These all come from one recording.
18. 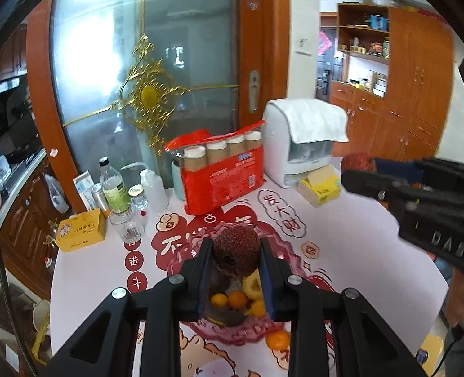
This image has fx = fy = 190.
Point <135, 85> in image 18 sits 45.3 centimetres from the camera.
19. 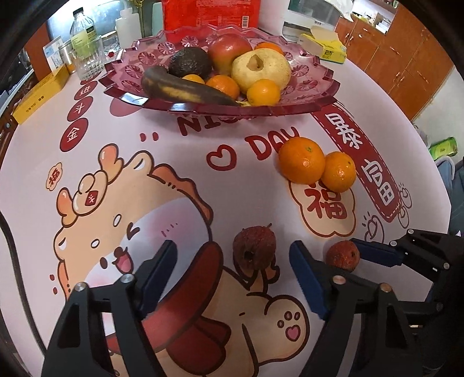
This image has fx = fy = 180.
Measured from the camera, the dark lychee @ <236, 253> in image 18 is 10.4 centimetres away.
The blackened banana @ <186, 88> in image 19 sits 12.3 centimetres from the camera.
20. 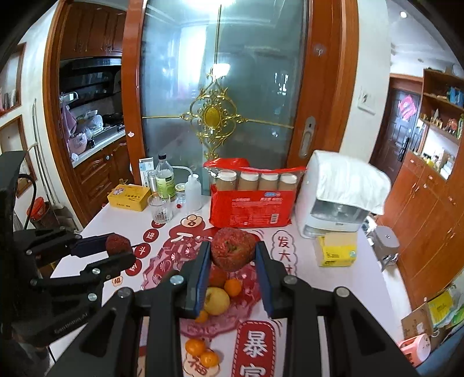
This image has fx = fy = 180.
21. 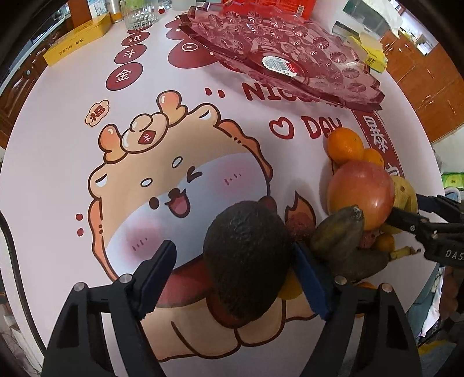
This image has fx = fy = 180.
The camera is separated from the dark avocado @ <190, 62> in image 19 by 16.4 centimetres.
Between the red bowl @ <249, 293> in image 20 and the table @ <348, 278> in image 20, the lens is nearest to the red bowl.
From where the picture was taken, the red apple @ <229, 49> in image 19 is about 17.2 centimetres away.
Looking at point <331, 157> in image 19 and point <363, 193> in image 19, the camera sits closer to point <331, 157> in image 19.
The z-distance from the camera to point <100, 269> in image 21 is 11.6 centimetres.
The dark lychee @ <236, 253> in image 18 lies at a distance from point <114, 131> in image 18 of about 59.1 centimetres.
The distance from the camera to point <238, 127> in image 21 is 16.6 centimetres.
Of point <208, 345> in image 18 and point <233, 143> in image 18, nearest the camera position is point <208, 345> in image 18.
